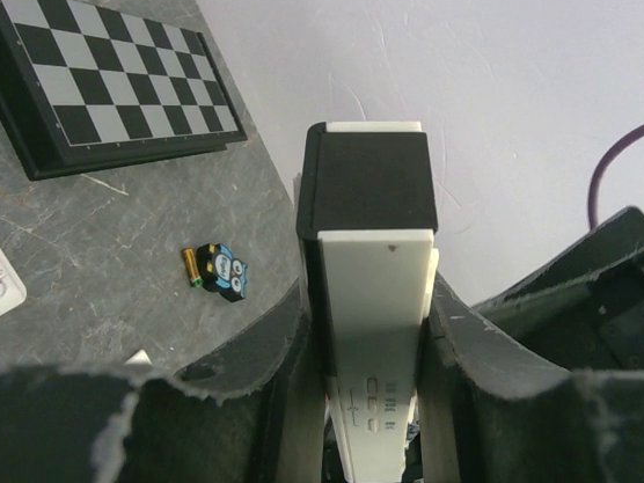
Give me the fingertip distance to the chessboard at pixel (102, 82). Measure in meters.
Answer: 0.430
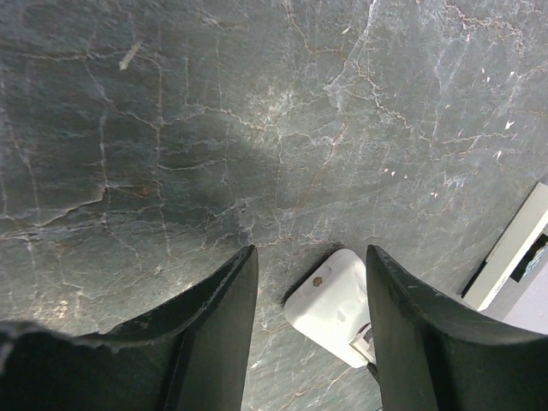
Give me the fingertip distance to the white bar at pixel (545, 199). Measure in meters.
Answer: 0.323
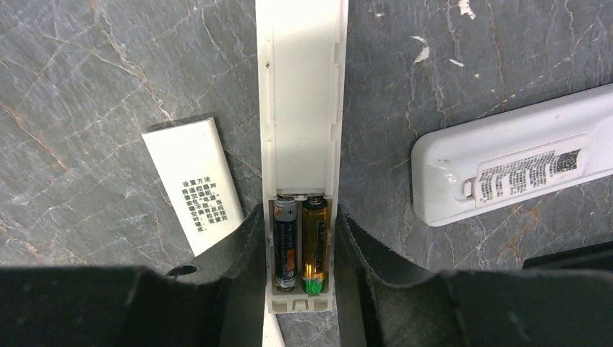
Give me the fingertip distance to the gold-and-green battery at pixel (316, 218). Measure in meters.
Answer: 0.028
